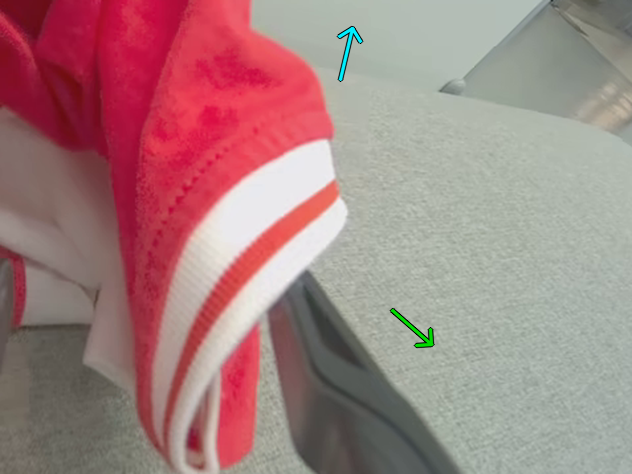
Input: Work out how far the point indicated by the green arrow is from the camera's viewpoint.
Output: Approximately 283 mm
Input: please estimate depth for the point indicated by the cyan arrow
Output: Approximately 841 mm
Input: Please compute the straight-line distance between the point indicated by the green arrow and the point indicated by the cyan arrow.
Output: Approximately 629 mm
